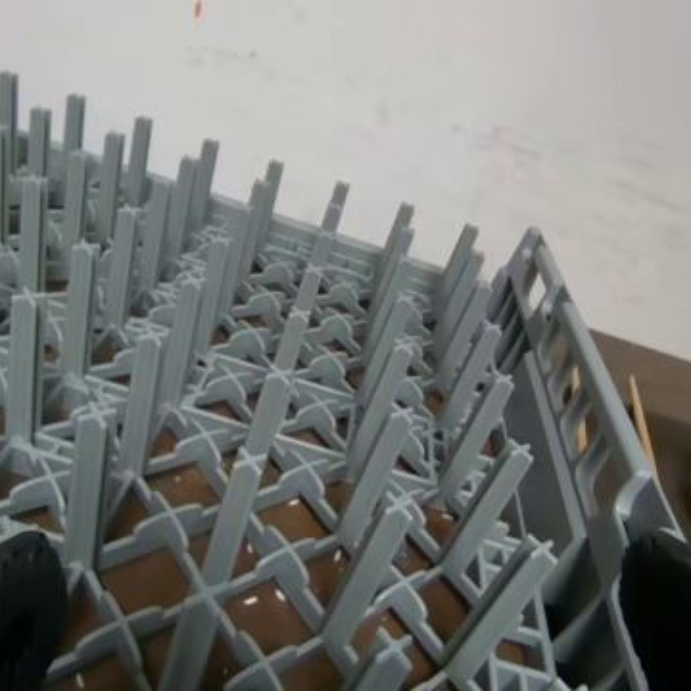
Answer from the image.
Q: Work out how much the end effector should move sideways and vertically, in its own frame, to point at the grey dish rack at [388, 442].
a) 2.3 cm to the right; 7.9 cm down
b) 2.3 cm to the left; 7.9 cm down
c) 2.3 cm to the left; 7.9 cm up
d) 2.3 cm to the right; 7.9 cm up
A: a) 2.3 cm to the right; 7.9 cm down
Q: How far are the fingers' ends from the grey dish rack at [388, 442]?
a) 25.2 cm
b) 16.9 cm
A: b) 16.9 cm
